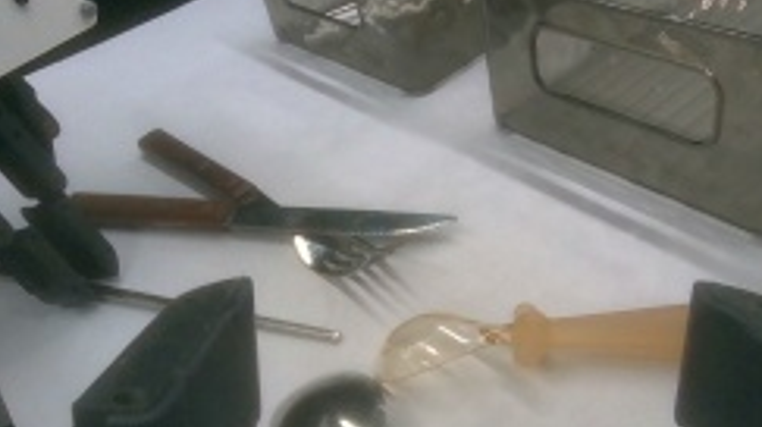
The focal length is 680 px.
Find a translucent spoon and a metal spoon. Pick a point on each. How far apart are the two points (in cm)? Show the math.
Translucent spoon: pixel (631, 334), depth ≈ 21.6 cm
Metal spoon: pixel (330, 425), depth ≈ 21.4 cm
Difference in the image plane ≈ 9.9 cm
Depth difference = 21.6 − 21.4 = 0.2 cm
Total distance = √(difference in the image plane² + depth difference²) = √(9.9² + 0.2²) = 9.9 cm
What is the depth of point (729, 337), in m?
0.089
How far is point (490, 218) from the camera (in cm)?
28.7
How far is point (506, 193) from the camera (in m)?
0.298
